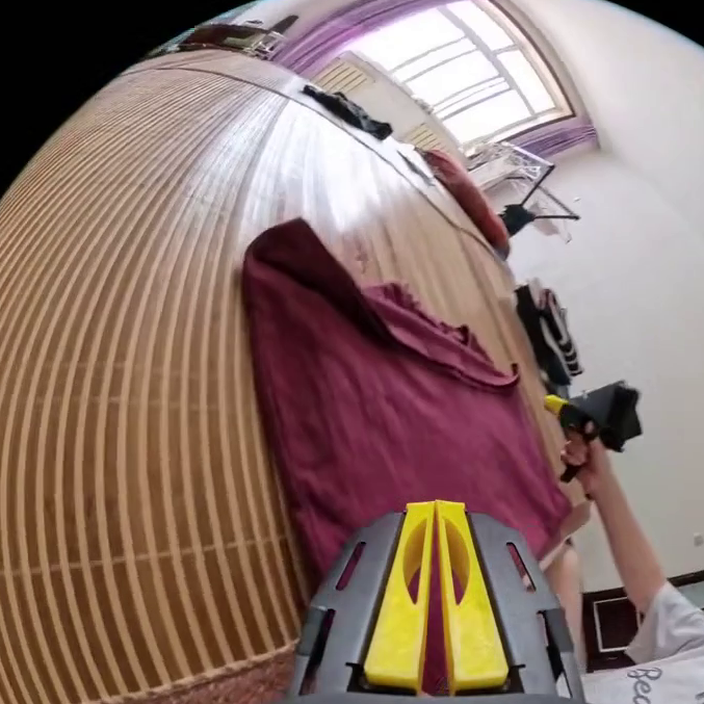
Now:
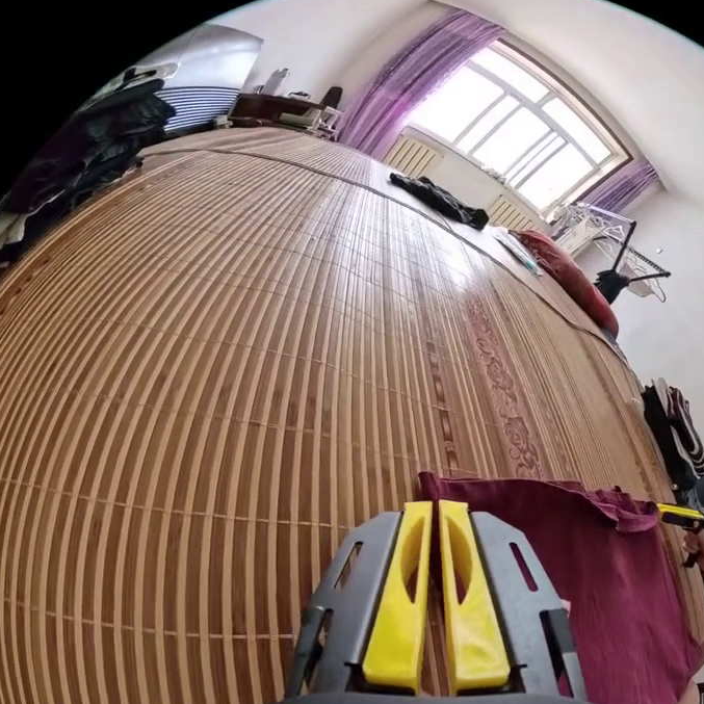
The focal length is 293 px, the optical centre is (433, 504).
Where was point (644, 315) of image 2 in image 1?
[545, 252]
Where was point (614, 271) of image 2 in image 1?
[521, 206]
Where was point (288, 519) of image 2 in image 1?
[123, 253]
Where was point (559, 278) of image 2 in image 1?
[453, 189]
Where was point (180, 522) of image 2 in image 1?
out of view
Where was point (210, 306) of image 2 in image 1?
out of view
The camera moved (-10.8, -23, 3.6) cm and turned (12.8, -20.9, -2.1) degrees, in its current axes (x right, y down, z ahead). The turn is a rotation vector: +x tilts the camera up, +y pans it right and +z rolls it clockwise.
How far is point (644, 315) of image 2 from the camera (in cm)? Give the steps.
In image 1: (545, 252)
Lens distortion: too large to triangulate
Depth ≈ 329.3 cm
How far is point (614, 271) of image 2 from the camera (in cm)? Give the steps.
In image 1: (521, 206)
Lens distortion: too large to triangulate
Depth ≈ 270.3 cm
